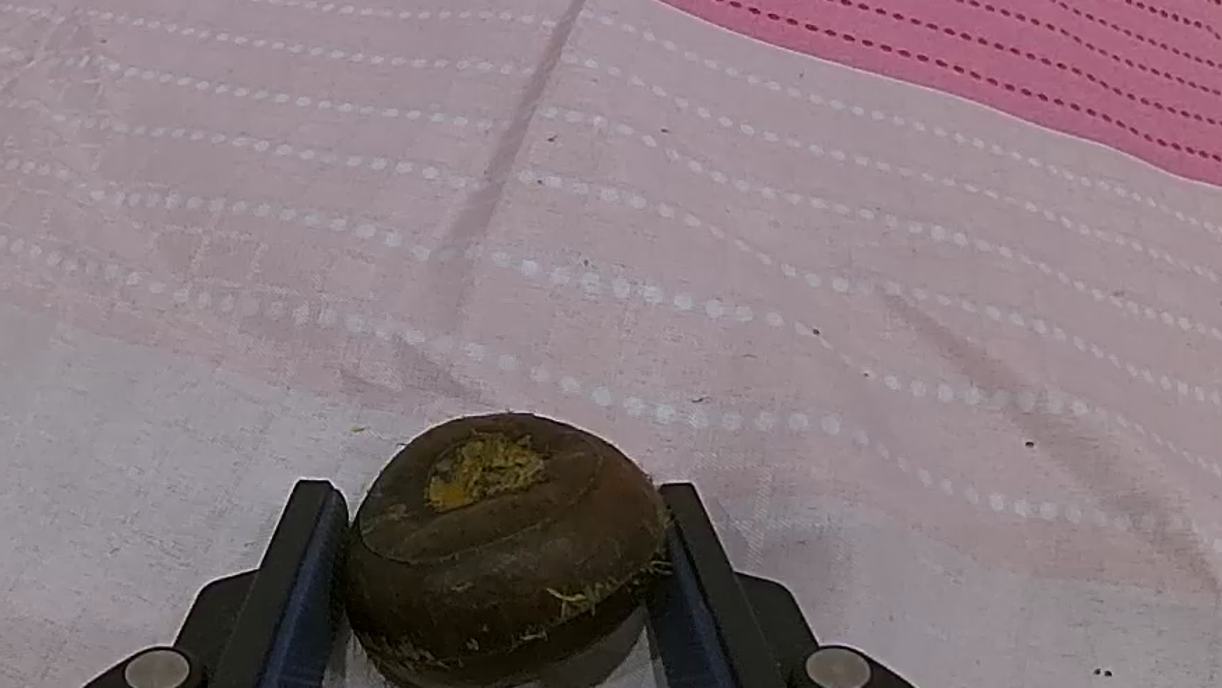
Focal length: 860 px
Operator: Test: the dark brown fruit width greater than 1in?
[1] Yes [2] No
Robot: 1
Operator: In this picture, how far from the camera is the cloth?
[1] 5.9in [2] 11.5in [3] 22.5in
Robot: 1
